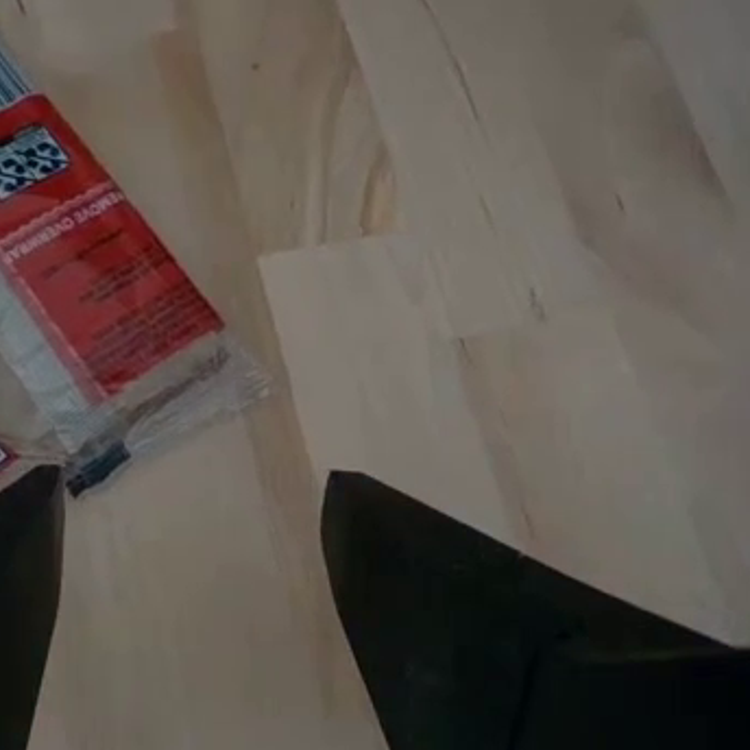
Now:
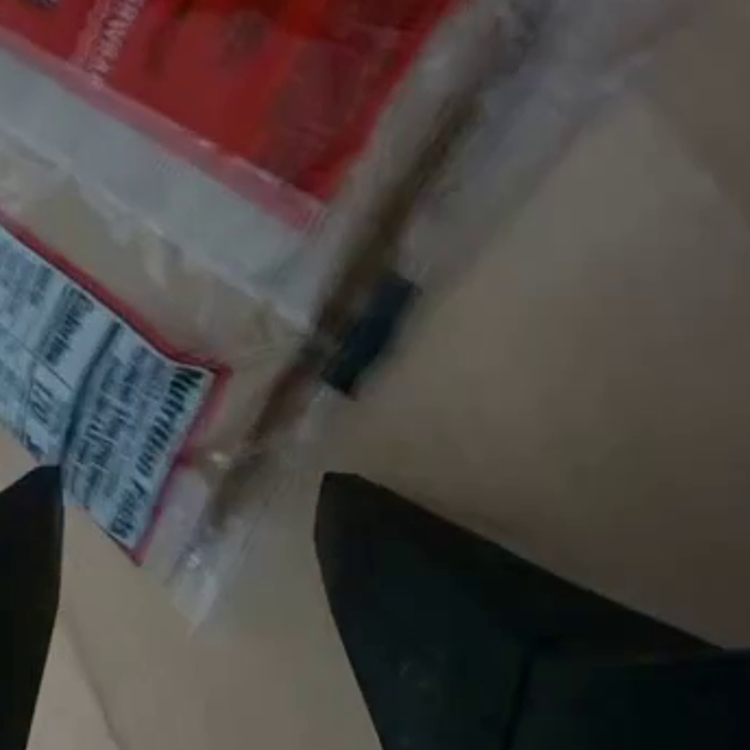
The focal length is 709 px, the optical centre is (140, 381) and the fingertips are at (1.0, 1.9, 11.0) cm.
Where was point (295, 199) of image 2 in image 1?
[94, 385]
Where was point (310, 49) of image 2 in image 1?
[129, 317]
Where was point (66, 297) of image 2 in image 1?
out of view
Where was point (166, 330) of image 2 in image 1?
out of view
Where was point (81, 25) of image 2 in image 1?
[15, 227]
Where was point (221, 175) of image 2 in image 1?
[60, 353]
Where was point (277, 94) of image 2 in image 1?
[104, 329]
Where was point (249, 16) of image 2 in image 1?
[108, 284]
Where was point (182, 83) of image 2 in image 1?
[56, 292]
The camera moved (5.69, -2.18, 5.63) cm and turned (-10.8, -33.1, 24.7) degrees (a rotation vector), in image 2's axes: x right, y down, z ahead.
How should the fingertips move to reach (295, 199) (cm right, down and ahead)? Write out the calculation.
Match in image 1: (94, 385)
Lens distortion: small
With the camera's turn undone = (94, 385) rotated by (10.8, 33.1, -24.7) degrees = (503, 164)
Parallax in x = 503 − 295 = 208 px
Pixels from centre = 503 − 140 = 363 px
Depth = (focal length × move right − pixels from centre × move ahead) / parallax = (709 × 5.69 − 363 × 5.63) / 208 = (4034.21 − 2043.69) / 208 = 1990.52 / 208 = 9.6 cm
Right of the camera = (x − centre x) × depth / focal length = (295 − 140) × 9.6 / 709 = 2.1 cm
Down from the camera = (y − centre y) × depth / focal length = (199 − 381) × 9.6 / 709 = -2.5 cm
From the fingertips = (right, down, depth) − fingertips = (2.1, -2.5, 9.6) − (1.0, 1.9, 11.0) = (1.1, -4.4, -1.4) cm
Between the fingers? no
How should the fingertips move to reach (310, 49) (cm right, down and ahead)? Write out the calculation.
Match in image 1: (129, 317)
Lens distortion: small
With the camera's turn undone = (129, 317) rotated by (10.8, 33.1, -24.7) degrees = (513, 68)
Parallax in x = 513 − 310 = 203 px
Pixels from centre = 513 − 140 = 373 px
Depth = (focal length × move right − pixels from centre × move ahead) / parallax = (709 × 5.69 − 373 × 5.63) / 203 = (4034.21 − 2099.99) / 203 = 1934.22 / 203 = 9.5 cm
Right of the camera = (x − centre x) × depth / focal length = (310 − 140) × 9.5 / 709 = 2.3 cm
Down from the camera = (y − centre y) × depth / focal length = (49 − 381) × 9.5 / 709 = -4.4 cm
From the fingertips = (right, down, depth) − fingertips = (2.3, -4.4, 9.5) − (1.0, 1.9, 11.0) = (1.3, -6.3, -1.5) cm
Between the fingers? no
